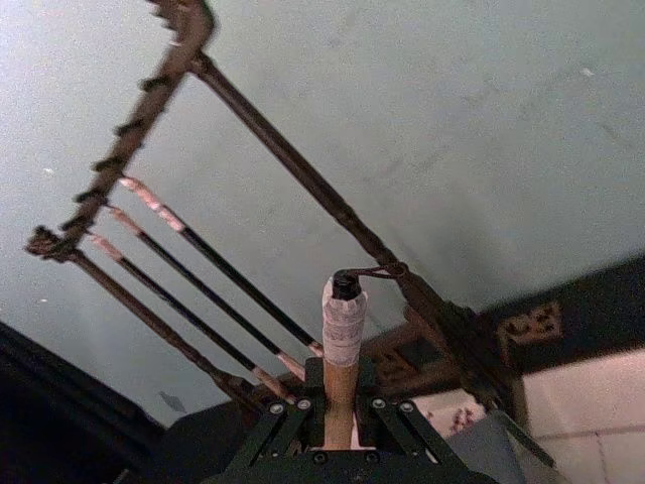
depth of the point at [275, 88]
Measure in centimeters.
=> 33.4
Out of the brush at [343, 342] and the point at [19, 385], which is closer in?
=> brush at [343, 342]
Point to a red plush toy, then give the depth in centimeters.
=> Red plush toy not visible.
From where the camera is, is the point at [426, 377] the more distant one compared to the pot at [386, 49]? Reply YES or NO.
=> Pot not visible.
